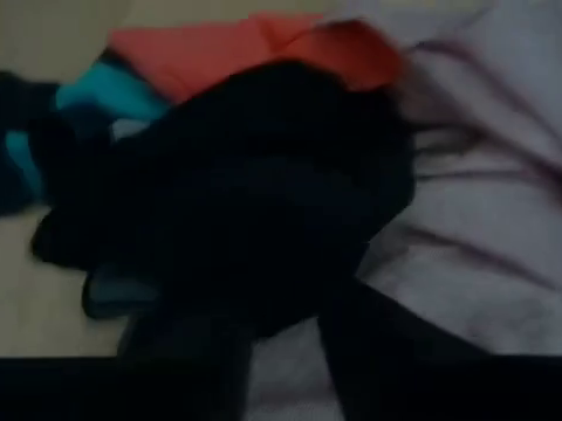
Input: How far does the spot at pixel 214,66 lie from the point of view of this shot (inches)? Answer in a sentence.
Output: From the lens, the spot at pixel 214,66 is about 6.1 in away.
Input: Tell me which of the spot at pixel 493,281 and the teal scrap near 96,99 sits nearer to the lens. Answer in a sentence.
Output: Between the spot at pixel 493,281 and the teal scrap near 96,99, the one more in the foreground is the spot at pixel 493,281.
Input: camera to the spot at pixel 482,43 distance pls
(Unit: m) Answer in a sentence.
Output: Along the camera's viewing axis, the spot at pixel 482,43 is 0.183 m out.
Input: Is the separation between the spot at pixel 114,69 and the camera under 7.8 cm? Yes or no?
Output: No.
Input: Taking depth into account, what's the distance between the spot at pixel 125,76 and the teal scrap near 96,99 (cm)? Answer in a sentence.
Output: The spot at pixel 125,76 and the teal scrap near 96,99 are 1.7 cm apart.
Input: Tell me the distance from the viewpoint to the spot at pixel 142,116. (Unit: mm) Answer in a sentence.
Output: From the lens, the spot at pixel 142,116 is about 160 mm away.
